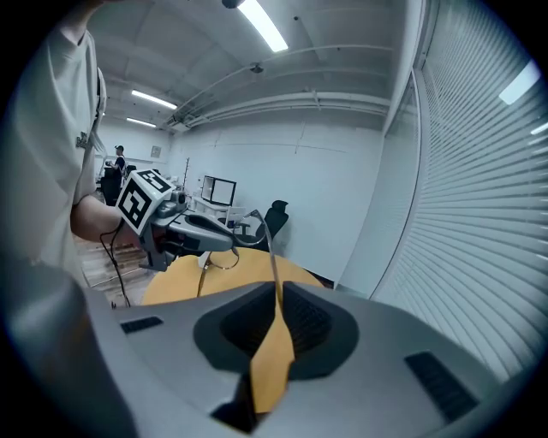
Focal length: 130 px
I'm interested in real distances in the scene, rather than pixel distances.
how far is it point [282, 189] to point [301, 131]

roughly 1.18 meters

Between point [276, 190] and point [244, 106], how far is it?

roughly 1.89 meters

is point [208, 154] nearer to camera compared to point [273, 210]
(yes/no)

no

Which is farther from the spot the photo was taken from, point [183, 152] or point [244, 106]?

point [183, 152]

What depth would a depth sensor at the camera report for point [282, 189]?

roughly 2.34 meters

How far off is point [301, 131] from whoever took this picture?

roughly 2.15 meters

Distance, point [273, 210] to point [208, 154]?

roughly 2.96 meters

Distance from camera to point [276, 190]: does it exceed 3 meters? (yes/no)

no

